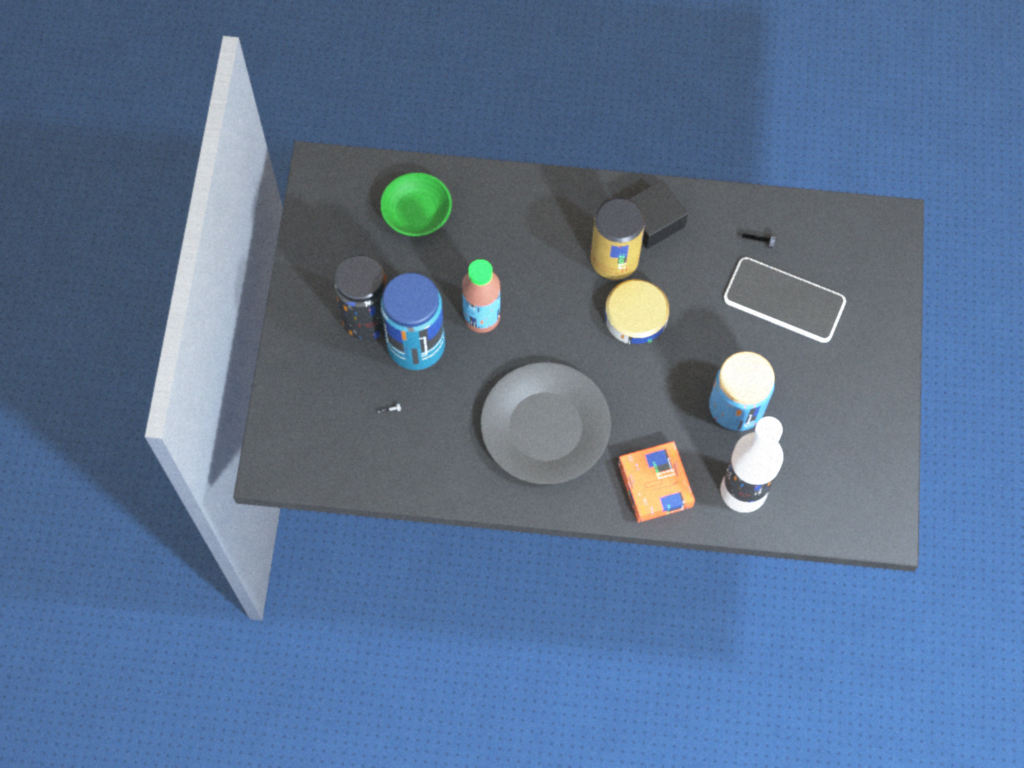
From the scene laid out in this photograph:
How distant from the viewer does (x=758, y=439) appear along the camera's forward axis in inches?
79.06

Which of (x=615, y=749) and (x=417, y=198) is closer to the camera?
(x=417, y=198)

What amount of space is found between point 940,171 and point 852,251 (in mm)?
870

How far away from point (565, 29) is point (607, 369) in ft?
3.81

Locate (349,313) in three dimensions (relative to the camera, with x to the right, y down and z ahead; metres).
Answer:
(-0.212, -0.092, 2.215)

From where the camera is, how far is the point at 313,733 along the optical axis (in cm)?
274.2

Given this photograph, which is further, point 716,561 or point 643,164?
point 643,164

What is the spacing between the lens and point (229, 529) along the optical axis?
2.45 meters

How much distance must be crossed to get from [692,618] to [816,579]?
0.723 ft

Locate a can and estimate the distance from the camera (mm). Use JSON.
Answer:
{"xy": [617, 238], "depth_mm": 2215}

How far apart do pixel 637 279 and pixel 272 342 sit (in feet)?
1.64

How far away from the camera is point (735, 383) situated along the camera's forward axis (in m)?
2.16

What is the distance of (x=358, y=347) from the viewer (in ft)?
7.51

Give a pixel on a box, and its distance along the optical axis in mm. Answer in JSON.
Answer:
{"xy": [656, 481], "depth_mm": 2191}

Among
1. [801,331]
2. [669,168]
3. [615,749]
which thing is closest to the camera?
[801,331]

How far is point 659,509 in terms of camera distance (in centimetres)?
217.7

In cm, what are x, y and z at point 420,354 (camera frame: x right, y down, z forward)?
(-12.0, -3.9, 222.4)

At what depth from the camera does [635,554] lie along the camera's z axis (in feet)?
9.37

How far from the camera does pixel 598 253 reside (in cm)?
227.5
